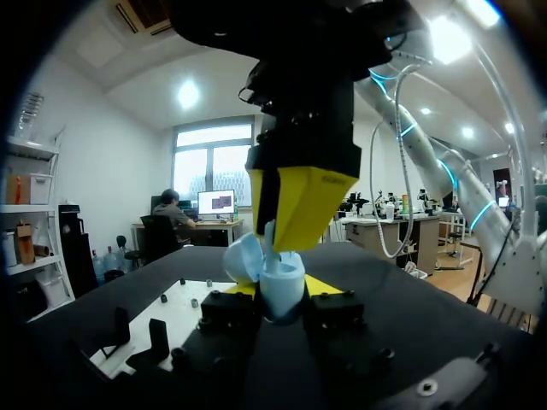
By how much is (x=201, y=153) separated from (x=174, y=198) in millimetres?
1395

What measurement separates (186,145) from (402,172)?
4.032 metres

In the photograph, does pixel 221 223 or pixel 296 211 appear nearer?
pixel 296 211

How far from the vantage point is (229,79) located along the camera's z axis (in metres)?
1.733

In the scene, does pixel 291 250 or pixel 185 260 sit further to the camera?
pixel 185 260

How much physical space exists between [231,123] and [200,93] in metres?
0.966

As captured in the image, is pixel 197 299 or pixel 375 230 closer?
pixel 197 299

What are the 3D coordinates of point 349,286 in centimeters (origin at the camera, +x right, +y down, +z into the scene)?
(12.8, 14.5, 29.6)

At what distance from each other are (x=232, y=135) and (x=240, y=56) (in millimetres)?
1627

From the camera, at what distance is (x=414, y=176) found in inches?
105.80

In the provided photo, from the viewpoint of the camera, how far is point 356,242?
4.970 feet

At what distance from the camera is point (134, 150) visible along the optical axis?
6.539ft

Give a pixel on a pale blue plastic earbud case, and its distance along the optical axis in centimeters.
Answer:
(282, 289), 8.2 centimeters

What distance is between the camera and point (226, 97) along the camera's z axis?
2144 millimetres

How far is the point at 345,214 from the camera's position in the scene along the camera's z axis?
1787 millimetres

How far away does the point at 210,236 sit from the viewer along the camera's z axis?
7.166 ft

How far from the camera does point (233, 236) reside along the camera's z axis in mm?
2276

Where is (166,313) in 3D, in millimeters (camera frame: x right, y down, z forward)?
(-167, 152, 189)
